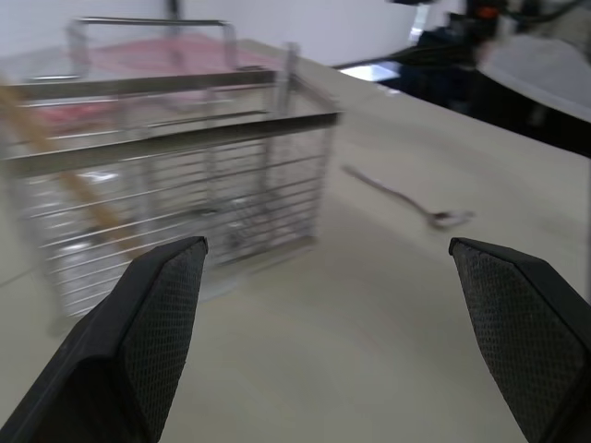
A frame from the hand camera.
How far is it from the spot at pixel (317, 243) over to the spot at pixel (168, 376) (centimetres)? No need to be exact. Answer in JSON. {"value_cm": 29}
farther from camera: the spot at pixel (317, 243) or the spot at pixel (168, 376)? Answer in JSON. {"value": "spot at pixel (317, 243)"}
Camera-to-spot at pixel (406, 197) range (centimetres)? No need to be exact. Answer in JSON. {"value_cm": 43}
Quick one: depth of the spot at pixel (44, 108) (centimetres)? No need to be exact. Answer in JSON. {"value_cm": 22}
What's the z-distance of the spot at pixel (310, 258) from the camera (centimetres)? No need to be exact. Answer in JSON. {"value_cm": 34}
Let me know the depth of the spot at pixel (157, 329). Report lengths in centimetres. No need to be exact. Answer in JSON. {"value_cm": 7}
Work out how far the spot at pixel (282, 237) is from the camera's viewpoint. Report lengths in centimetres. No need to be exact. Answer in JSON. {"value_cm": 35}
